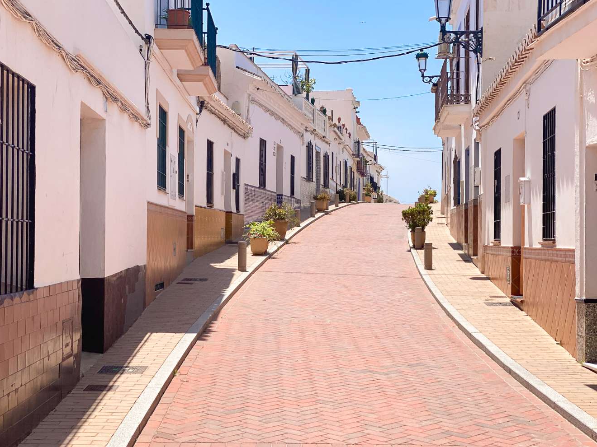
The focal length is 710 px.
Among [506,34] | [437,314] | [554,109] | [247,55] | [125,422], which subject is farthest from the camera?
[247,55]

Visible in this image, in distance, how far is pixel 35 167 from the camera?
6164 millimetres

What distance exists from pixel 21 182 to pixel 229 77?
1930cm

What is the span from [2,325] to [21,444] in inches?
40.7

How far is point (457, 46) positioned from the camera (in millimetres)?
20792

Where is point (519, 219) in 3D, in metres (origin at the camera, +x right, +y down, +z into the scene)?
(4.12, -0.07, 13.26)

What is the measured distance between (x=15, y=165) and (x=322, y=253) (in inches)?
604

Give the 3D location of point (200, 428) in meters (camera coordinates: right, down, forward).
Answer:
(-0.86, 1.81, 6.30)

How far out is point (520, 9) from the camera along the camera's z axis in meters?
16.5

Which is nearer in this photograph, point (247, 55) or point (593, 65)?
point (593, 65)

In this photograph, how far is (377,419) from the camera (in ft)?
21.7

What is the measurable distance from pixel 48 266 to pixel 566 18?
5.68 meters

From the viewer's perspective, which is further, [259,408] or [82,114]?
[82,114]

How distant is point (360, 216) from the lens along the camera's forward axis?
32.9 meters

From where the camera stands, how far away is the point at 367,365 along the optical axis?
29.2ft

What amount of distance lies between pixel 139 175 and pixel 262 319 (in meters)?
3.07

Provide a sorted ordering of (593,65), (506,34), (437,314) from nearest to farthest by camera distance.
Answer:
(593,65), (437,314), (506,34)

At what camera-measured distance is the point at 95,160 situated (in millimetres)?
8868

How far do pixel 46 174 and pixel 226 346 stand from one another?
4196mm

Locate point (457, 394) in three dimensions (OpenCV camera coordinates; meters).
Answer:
(1.68, 1.81, 7.54)

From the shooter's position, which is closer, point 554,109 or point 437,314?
point 554,109

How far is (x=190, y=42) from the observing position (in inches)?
486

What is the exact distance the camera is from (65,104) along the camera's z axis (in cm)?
709
